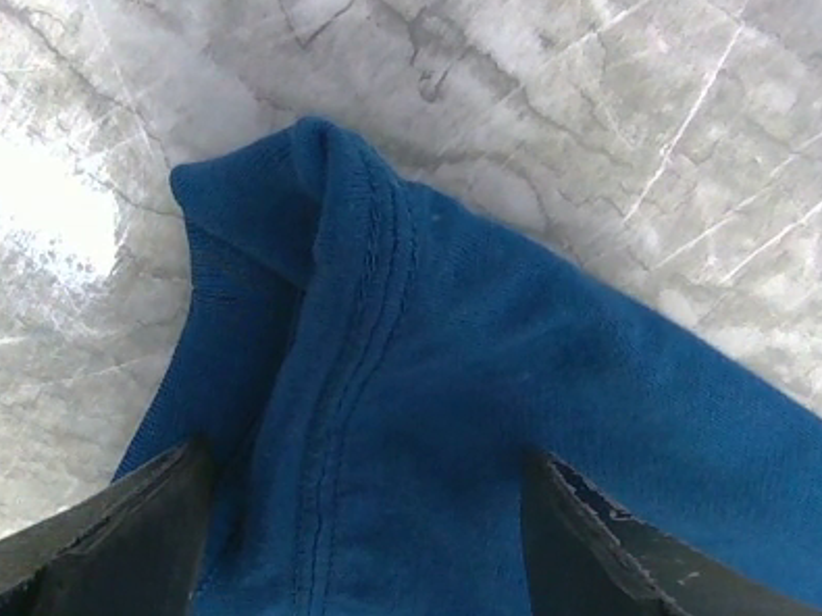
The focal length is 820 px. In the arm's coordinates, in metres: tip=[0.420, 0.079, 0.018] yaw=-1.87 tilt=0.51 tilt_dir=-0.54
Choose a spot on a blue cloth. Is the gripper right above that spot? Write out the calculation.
Blue cloth: at (381, 350)
Where the gripper would land: (361, 460)
Offset right in the picture ≈ 0.004 m
Offset up in the picture ≈ 0.022 m
Picture right, in the arm's axes = (cos(yaw), sin(yaw)) = (cos(-1.87), sin(-1.87)) = (-0.295, -0.956)
Picture up, in the arm's axes = (-sin(yaw), cos(yaw)) = (0.956, -0.295)
Move = offset right × picture right + offset up × picture up = 0.004 × (-0.295, -0.956) + 0.022 × (0.956, -0.295) = (0.020, -0.010) m
Goal = tip + move = (0.420, 0.079) + (0.020, -0.010) = (0.440, 0.069) m
Length of the move = √(0.020² + (-0.010)²) = 0.022 m
Lined up (within 0.02 m)? 0.022 ≥ 0.02, so no
